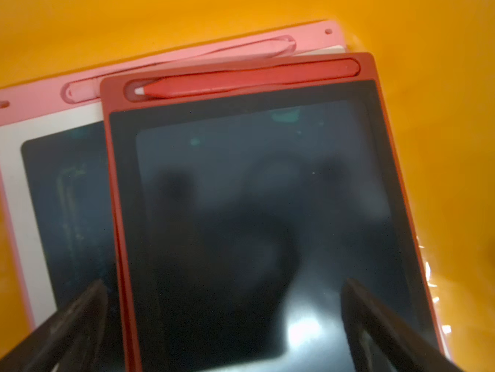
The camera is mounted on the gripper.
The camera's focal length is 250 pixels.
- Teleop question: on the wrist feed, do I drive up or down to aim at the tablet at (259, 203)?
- Up.
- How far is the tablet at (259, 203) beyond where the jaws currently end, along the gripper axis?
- 0.036 m.
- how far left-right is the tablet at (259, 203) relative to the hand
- Right: 0.016 m.
